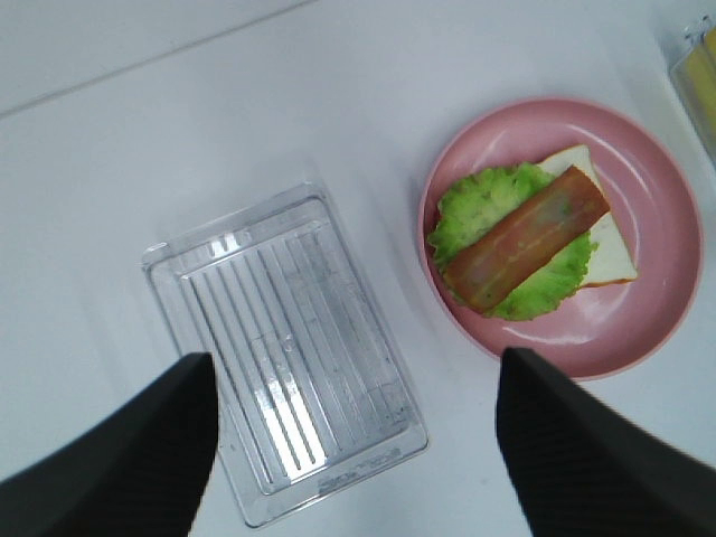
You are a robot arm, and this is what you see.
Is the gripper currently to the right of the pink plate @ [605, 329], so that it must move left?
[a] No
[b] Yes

a

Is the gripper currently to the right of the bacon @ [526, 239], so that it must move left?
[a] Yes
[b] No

b

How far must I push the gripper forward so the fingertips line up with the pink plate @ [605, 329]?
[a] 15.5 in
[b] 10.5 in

b

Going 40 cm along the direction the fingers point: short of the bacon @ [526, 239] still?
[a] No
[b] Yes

a

